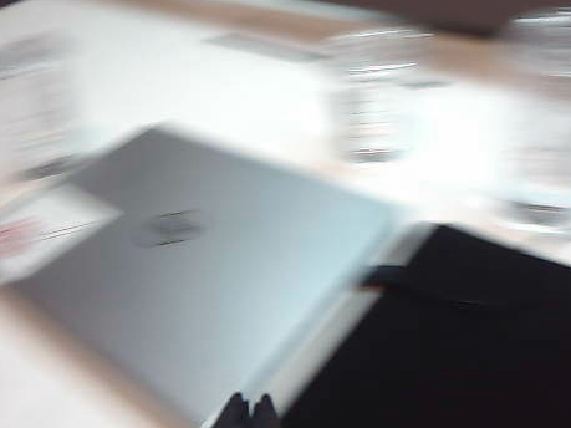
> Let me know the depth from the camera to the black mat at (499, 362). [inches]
about 14 inches
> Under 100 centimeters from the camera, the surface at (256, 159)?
yes
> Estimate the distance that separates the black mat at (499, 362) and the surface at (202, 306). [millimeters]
about 201 millimeters
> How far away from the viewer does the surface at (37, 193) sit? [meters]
about 0.54 meters
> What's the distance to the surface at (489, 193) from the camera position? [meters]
about 0.49 meters
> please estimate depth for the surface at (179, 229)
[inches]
about 19 inches
